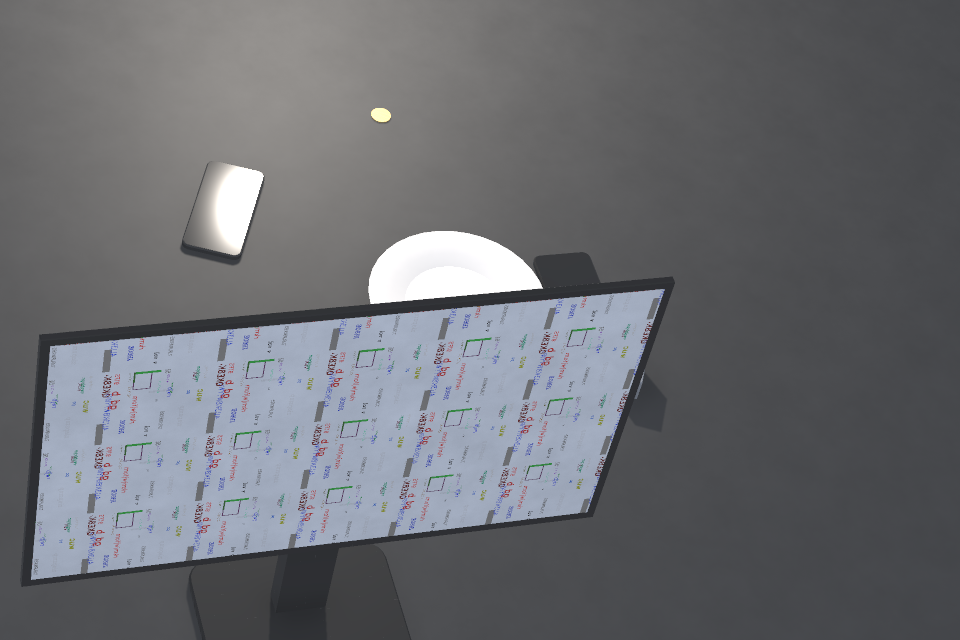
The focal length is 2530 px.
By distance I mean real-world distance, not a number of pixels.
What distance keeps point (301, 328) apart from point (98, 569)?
383 millimetres

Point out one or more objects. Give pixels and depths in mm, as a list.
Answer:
- phone [223,210]: 3079 mm

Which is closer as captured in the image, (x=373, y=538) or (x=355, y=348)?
(x=355, y=348)

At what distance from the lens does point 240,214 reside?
3.080m

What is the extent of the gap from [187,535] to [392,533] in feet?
0.735

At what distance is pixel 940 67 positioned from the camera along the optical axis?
3.516 m

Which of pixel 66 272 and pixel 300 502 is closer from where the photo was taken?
pixel 300 502

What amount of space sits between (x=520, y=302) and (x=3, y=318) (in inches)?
30.97

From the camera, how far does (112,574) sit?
2.547 metres

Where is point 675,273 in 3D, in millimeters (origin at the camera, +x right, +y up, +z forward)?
(244, 58, 3158)

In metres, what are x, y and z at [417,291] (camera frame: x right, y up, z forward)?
(-0.075, 0.034, 3.054)

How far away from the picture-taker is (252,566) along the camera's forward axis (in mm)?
2735

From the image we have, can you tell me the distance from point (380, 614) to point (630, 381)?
16.04 inches

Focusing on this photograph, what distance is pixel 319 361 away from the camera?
2375 mm

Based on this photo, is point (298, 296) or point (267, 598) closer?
point (267, 598)

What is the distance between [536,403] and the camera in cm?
252.2

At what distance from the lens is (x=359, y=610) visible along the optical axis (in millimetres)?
2722

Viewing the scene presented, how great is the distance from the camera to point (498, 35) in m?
3.394
